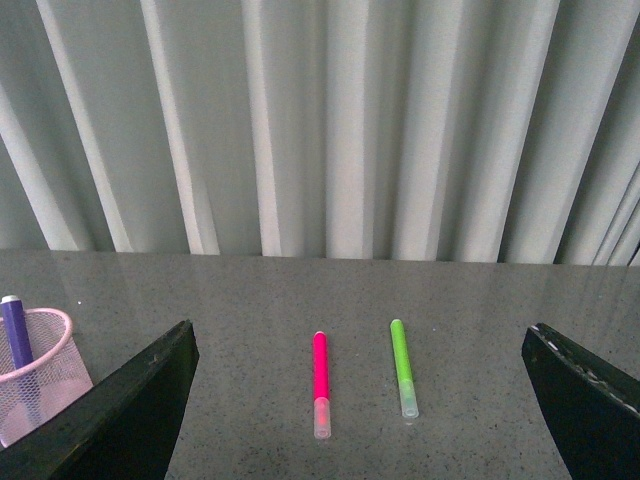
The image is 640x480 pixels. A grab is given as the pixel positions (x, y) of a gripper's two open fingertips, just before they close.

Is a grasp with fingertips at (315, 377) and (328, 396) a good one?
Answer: No

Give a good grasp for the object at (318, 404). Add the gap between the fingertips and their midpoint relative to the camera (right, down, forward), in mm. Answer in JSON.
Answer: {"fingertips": [[304, 383], [337, 382]], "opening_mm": 36, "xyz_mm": [1, 146, 422]}

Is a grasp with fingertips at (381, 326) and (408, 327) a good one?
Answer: No

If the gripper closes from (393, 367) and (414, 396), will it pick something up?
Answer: No

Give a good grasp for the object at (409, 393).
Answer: [[385, 366], [418, 367]]

